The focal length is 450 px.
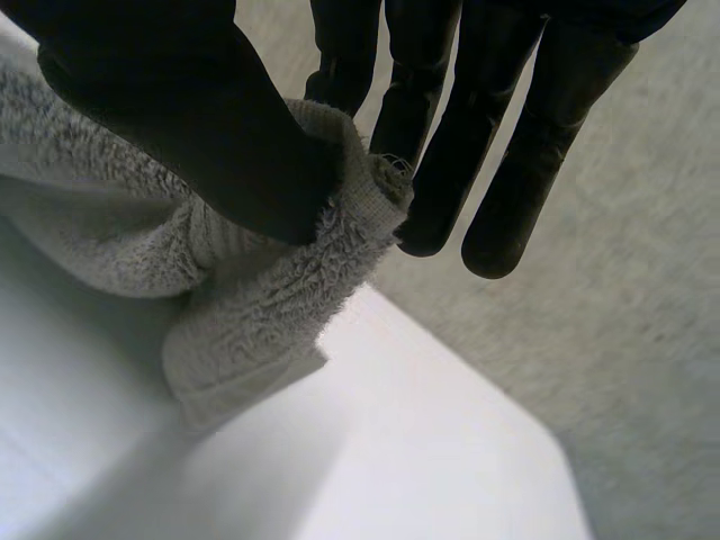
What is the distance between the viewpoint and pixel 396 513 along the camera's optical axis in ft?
1.092

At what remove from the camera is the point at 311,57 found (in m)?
0.686

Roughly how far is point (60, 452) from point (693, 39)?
2.512ft

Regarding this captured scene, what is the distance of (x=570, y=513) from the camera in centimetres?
51.0

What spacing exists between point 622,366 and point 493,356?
183 millimetres

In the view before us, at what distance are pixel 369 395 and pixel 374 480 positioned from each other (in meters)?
0.108

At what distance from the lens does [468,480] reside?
0.431 metres

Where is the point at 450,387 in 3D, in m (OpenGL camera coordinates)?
(0.126, -0.161, -0.590)

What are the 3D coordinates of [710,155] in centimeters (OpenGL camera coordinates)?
(46.2, 14.4, -57.2)

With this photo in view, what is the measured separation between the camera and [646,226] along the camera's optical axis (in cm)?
60.6

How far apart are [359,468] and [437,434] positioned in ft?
0.473

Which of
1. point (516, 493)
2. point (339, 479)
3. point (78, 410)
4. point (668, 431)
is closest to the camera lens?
point (78, 410)

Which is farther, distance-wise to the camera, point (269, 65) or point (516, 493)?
point (269, 65)

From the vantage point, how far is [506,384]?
2.280ft

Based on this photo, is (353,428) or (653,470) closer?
(353,428)

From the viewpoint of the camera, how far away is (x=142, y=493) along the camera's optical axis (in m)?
0.231

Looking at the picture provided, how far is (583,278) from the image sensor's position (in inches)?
25.16

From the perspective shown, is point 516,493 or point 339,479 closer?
point 339,479

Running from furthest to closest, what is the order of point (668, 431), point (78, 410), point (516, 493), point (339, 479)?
point (668, 431) → point (516, 493) → point (339, 479) → point (78, 410)

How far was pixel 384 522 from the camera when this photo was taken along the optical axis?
12.49 inches

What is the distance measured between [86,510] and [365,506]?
7.20 inches

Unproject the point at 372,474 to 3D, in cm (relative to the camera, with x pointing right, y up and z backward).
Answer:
(1.3, -16.6, -35.2)

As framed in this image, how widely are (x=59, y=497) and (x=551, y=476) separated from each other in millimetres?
549
